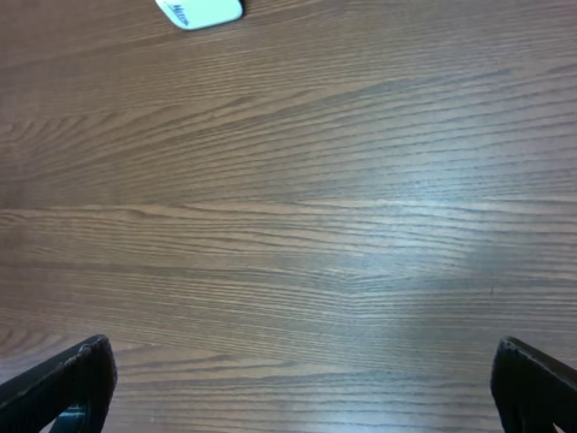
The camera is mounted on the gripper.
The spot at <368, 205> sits 0.386 metres from the camera.
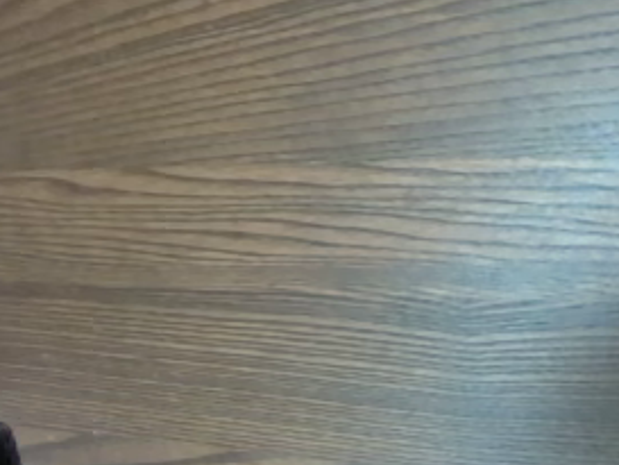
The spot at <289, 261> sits 0.423 metres from the camera.
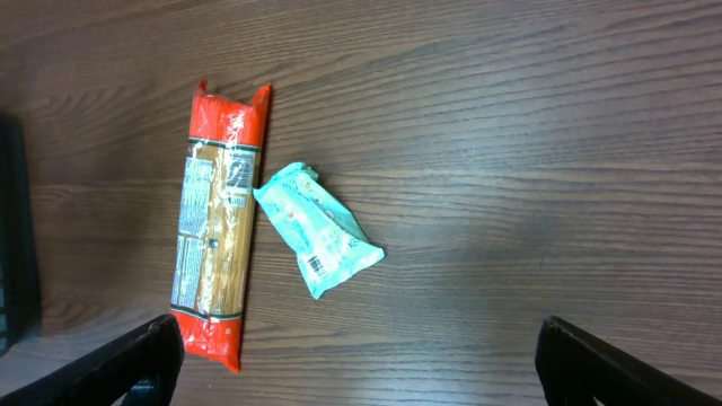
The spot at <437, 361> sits 0.349 metres from the camera.
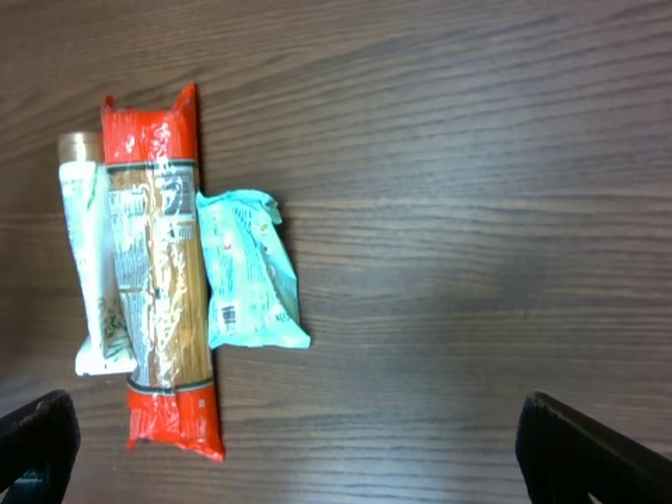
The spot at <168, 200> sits 0.349 metres from the camera.
